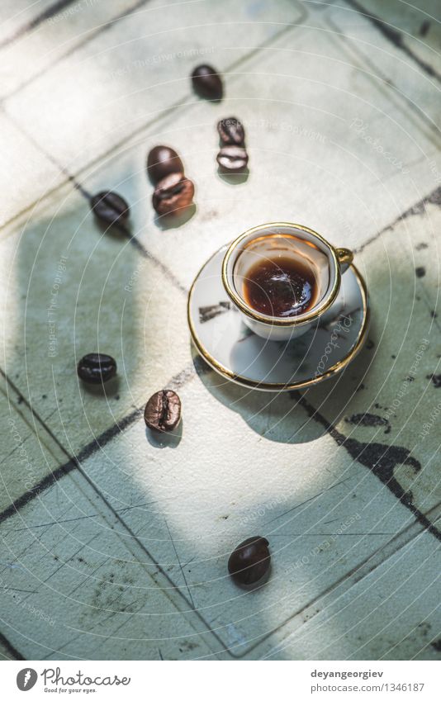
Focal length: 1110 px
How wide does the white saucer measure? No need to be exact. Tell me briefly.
The real width of the white saucer is roughly 4 cm.
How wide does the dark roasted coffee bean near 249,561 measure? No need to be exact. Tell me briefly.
The real width of the dark roasted coffee bean near 249,561 is roughly 1 cm.
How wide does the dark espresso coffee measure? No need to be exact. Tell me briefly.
The real width of the dark espresso coffee is roughly 2 cm.
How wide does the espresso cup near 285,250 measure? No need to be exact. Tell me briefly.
The real width of the espresso cup near 285,250 is roughly 3 cm.
